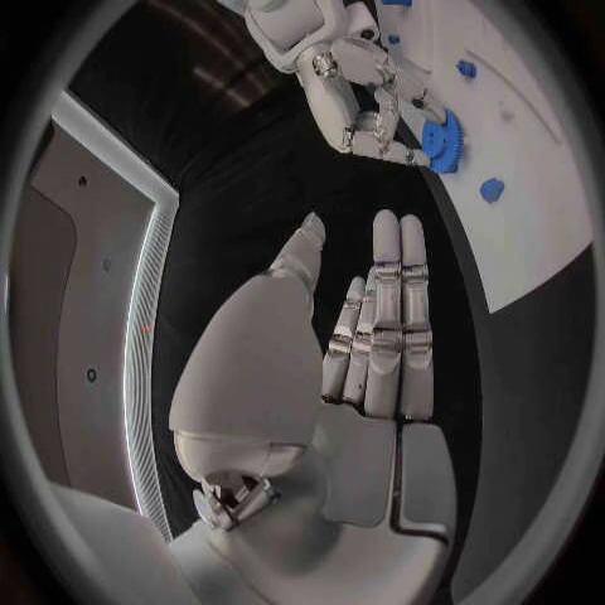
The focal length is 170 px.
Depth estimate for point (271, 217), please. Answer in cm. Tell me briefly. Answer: The camera's distance to point (271, 217) comes out to 80.5 centimetres.
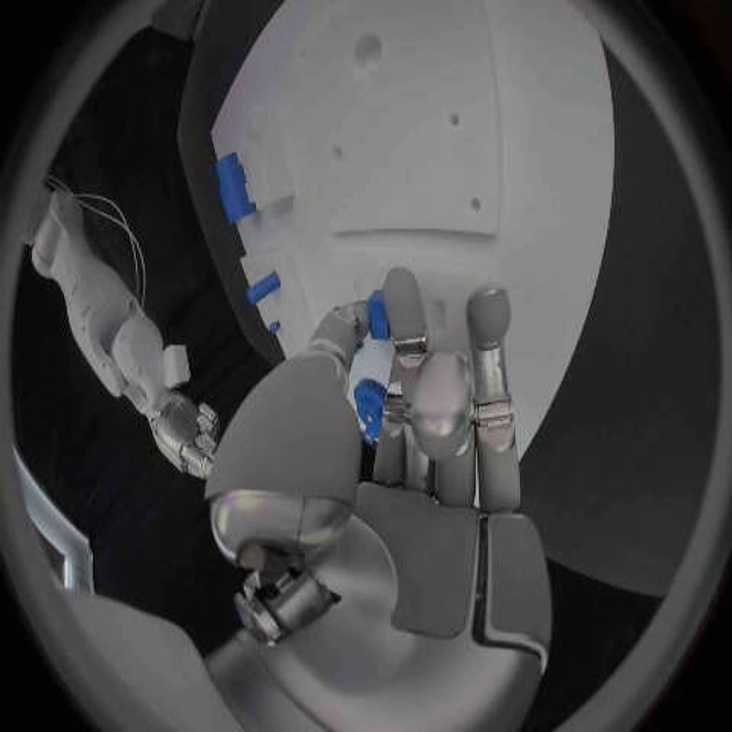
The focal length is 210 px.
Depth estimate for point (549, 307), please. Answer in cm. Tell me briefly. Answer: The camera's distance to point (549, 307) comes out to 7.8 centimetres.
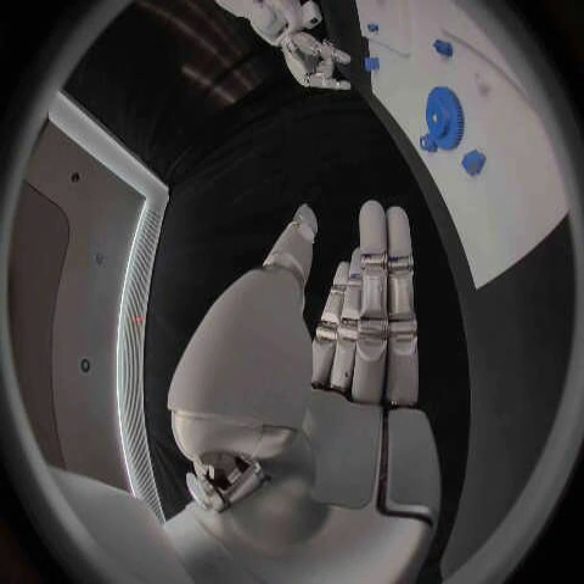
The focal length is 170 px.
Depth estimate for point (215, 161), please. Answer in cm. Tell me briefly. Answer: The camera's distance to point (215, 161) comes out to 104.7 centimetres.
